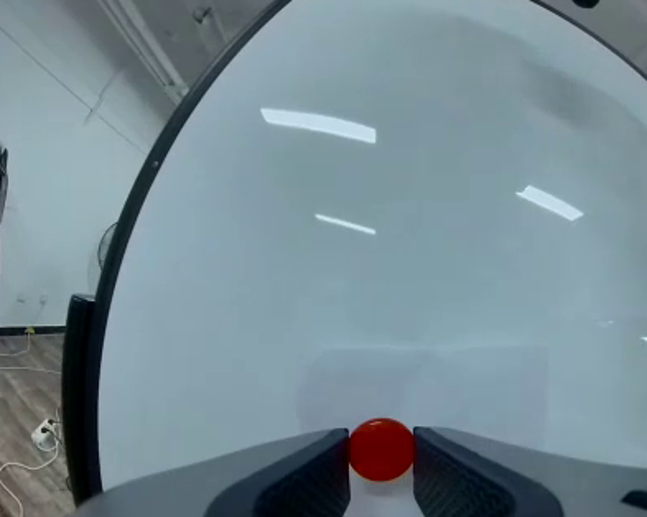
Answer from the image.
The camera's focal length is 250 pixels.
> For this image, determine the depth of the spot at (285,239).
0.158m
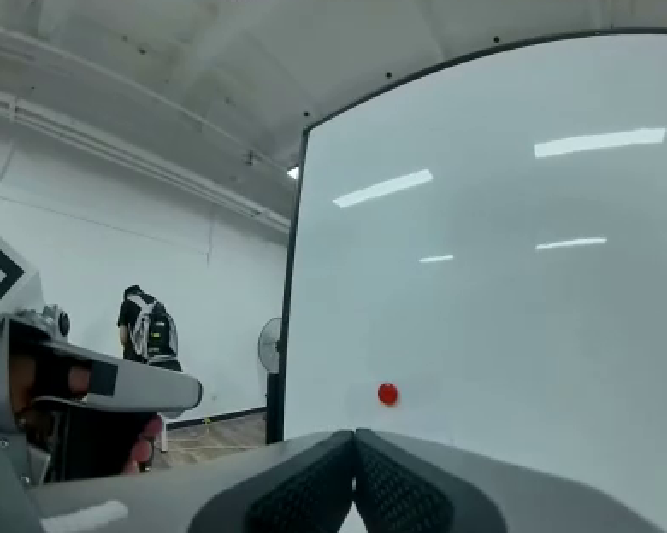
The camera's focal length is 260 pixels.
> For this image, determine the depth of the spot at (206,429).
2.528m
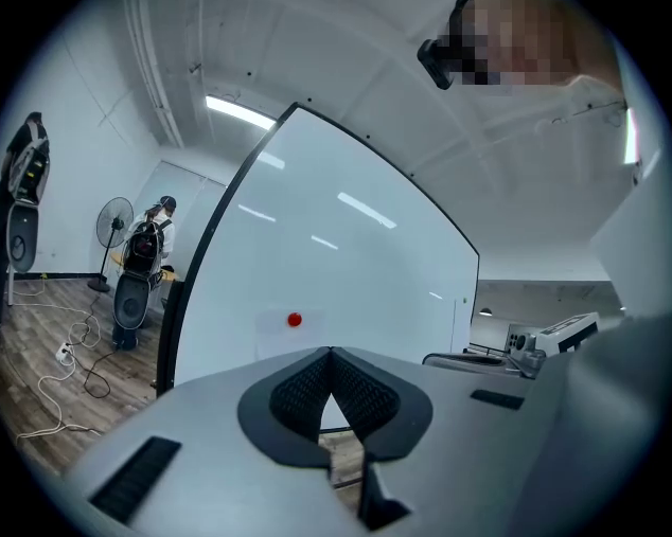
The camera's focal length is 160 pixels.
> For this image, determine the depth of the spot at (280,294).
0.317m
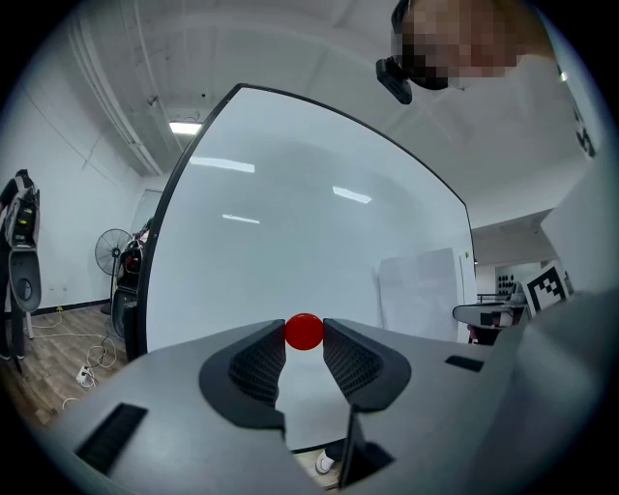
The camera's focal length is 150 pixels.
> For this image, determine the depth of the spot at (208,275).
0.181m
